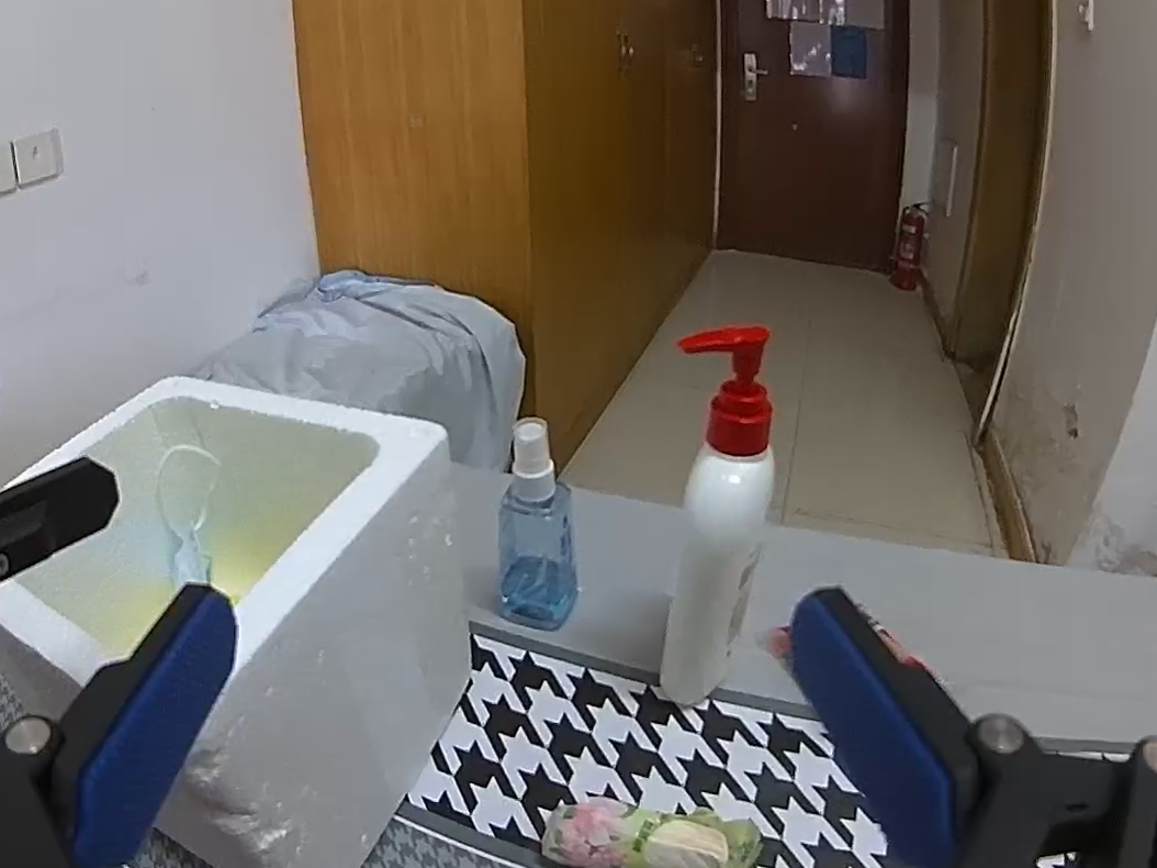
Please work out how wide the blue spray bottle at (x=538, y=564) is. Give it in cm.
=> My estimate is 3.9 centimeters.
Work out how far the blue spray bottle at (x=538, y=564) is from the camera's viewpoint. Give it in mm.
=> 365 millimeters.
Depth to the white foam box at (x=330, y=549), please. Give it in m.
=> The camera is 0.211 meters from the white foam box at (x=330, y=549).
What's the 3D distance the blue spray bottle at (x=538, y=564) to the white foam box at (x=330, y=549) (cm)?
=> approx 17.6 centimeters
